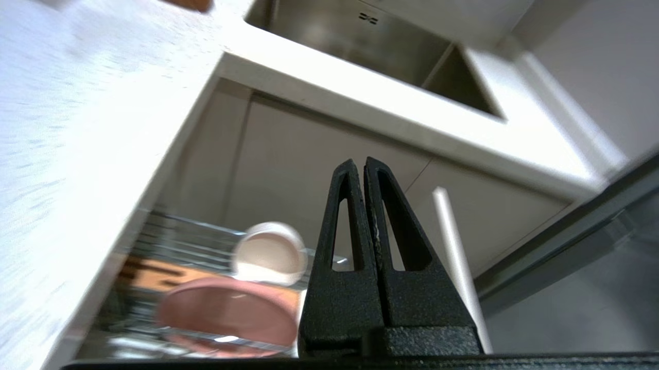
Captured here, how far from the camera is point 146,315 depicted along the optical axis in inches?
18.03

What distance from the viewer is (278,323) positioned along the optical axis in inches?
18.59

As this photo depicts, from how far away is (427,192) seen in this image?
2.102ft

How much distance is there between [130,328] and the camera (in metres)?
0.454

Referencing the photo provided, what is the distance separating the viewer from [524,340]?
86.3 cm

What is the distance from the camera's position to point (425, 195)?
0.646 m

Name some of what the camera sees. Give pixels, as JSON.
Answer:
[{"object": "pink plate", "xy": [229, 311]}]

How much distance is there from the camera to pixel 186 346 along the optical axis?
0.467 m
